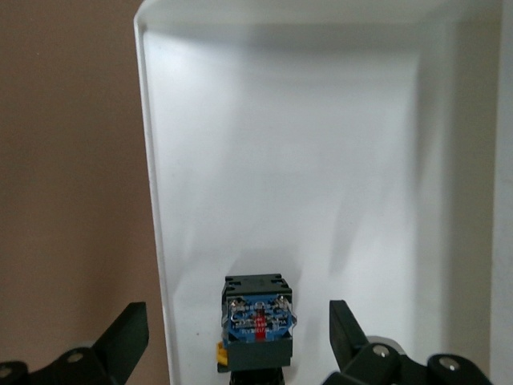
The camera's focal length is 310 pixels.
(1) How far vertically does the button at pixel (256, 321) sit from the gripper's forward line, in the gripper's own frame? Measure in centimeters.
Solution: down: 0.3 centimetres
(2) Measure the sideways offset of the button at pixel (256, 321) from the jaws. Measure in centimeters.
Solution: right: 1.0 centimetres
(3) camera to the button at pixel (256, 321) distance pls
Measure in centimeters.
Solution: 15.4 centimetres
